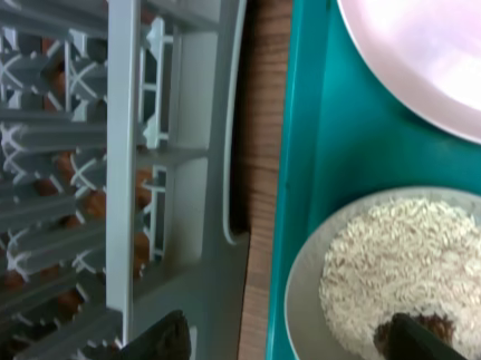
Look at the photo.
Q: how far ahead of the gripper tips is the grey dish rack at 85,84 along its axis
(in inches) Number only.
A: 5.3
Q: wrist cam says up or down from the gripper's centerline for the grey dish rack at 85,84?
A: up
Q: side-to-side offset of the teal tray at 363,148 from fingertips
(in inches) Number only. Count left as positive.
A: -1.6
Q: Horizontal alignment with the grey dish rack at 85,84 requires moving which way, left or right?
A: left
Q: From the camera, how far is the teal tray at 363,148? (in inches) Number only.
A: 7.5
